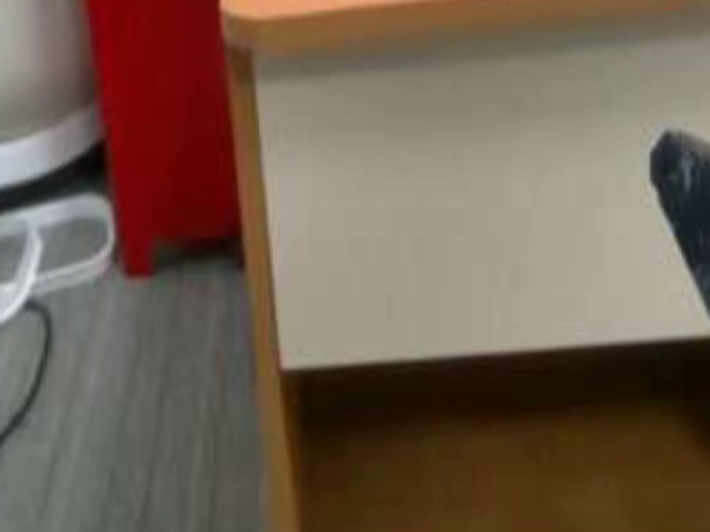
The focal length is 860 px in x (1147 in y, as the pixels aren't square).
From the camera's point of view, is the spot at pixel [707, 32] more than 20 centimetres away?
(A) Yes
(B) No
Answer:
(A)
